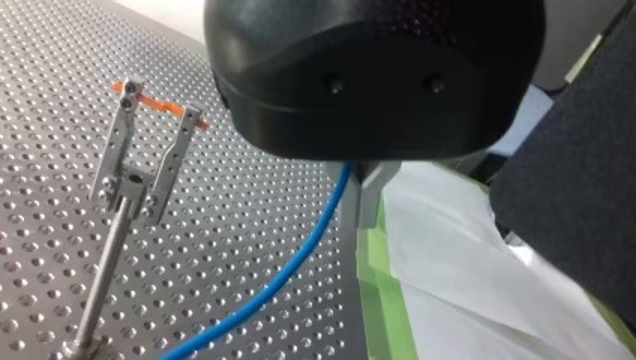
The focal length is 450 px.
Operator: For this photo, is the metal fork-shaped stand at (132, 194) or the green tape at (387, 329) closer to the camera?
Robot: metal fork-shaped stand
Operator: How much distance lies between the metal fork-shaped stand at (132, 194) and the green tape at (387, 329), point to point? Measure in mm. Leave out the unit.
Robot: 271
